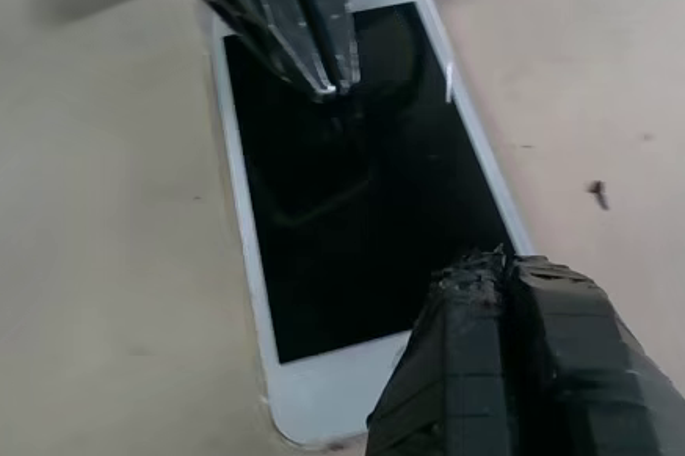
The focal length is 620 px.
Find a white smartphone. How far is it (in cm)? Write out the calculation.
Pixel: (369, 182)
Opposite edges: (242, 242), (488, 144)
Size in pixels = sqrt((488 - 242)^2 + (242 - 144)^2) = 265 px
Actual size ≈ 6.1 cm
Depth = focal length * actual size / size in pixels = 620 * 6.1 / 265 = 14.3 cm
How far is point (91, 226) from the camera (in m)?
0.135
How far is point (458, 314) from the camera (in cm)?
7.4
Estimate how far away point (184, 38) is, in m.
0.153
